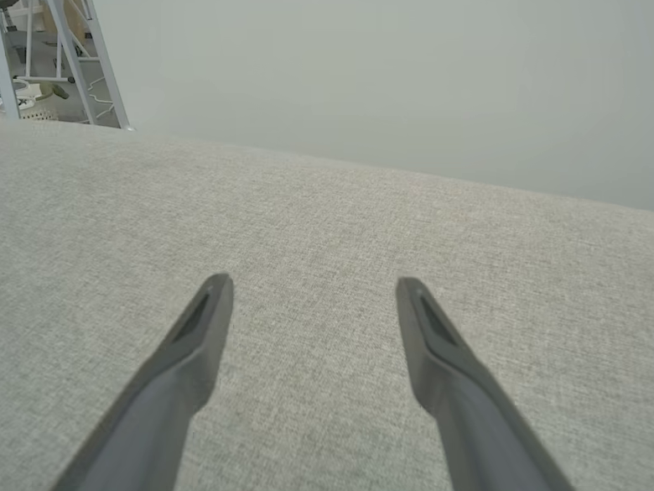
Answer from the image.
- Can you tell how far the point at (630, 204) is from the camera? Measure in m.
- 0.457 m.
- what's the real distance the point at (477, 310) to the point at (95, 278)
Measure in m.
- 0.183 m.
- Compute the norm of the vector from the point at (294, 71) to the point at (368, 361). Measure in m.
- 0.471 m.
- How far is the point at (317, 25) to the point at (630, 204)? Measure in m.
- 0.403 m.
